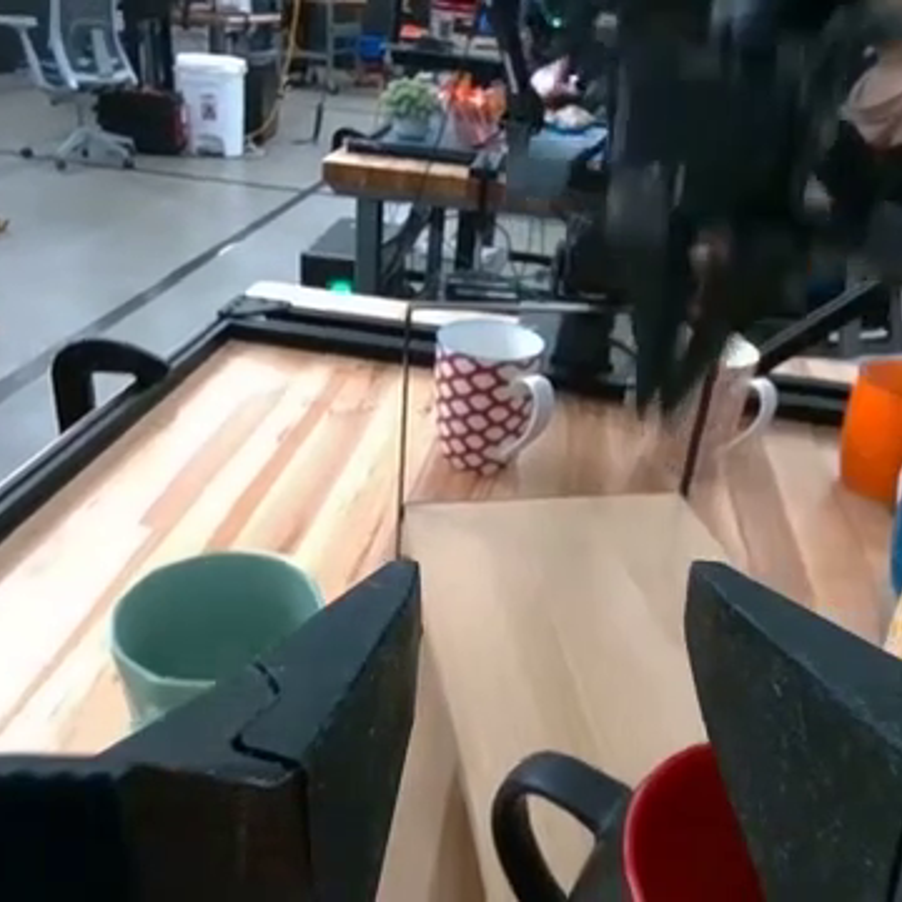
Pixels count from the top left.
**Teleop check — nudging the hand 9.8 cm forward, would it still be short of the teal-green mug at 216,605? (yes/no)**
yes

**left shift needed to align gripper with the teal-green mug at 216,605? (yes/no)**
yes

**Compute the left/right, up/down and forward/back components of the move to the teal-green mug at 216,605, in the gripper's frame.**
14.3 cm to the left / 14.4 cm down / 24.5 cm forward

